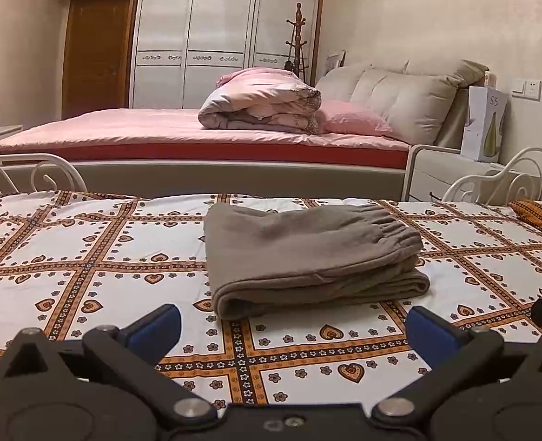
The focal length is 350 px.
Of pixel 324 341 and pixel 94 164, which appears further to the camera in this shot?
pixel 94 164

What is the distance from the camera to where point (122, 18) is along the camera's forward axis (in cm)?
348.9

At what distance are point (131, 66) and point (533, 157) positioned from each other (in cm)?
399.2

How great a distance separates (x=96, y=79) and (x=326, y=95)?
9.765ft

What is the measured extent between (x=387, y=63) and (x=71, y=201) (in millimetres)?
2030

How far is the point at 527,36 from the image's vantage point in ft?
3.446

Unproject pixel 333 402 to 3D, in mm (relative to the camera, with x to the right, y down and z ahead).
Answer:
(52, 157, 267)

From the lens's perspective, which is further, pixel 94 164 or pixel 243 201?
pixel 94 164

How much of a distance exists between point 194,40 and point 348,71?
2.078 meters

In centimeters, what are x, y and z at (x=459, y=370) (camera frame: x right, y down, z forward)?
(4.5, 3.6, 6.8)

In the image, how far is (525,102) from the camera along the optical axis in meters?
1.135

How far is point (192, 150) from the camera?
4.302ft

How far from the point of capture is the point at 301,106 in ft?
4.861

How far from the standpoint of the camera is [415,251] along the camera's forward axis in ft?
1.474

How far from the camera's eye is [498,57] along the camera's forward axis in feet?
4.128

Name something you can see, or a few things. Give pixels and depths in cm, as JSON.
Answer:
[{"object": "grey-brown pants", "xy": [313, 255], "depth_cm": 43.7}, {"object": "patterned bedsheet", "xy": [71, 264], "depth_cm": 44.0}, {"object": "pink bed", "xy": [211, 134], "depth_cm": 135.9}, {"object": "white box", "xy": [485, 130], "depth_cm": 127.0}]

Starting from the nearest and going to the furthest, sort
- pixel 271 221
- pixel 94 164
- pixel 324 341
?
pixel 324 341 < pixel 271 221 < pixel 94 164

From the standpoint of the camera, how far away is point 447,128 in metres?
1.477
